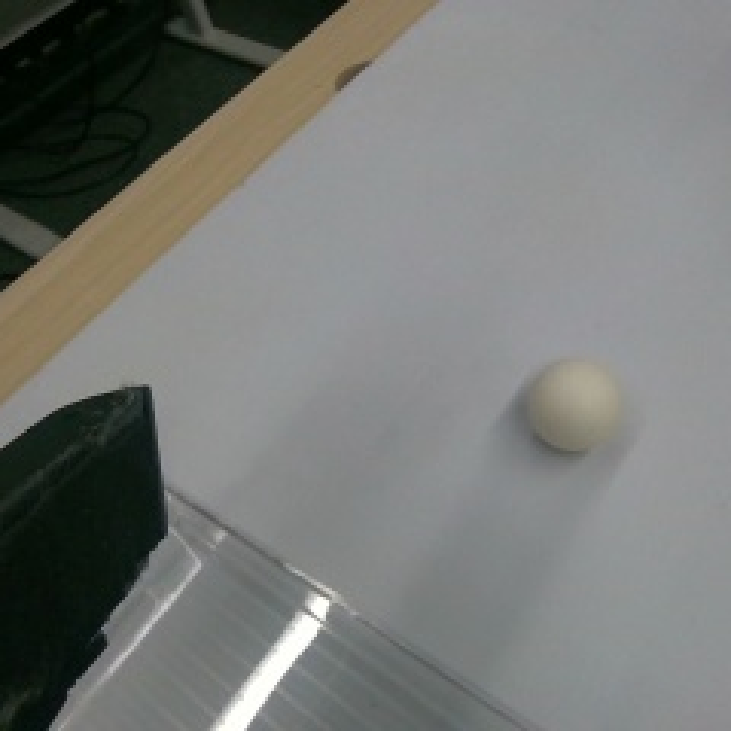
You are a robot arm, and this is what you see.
Quick check: the white ball wider than 0.9 inches?
Yes
Tell me how far into the scene the white ball sits, measured from the camera. Use a full sentence.
The scene depth at the white ball is 10.6 inches.
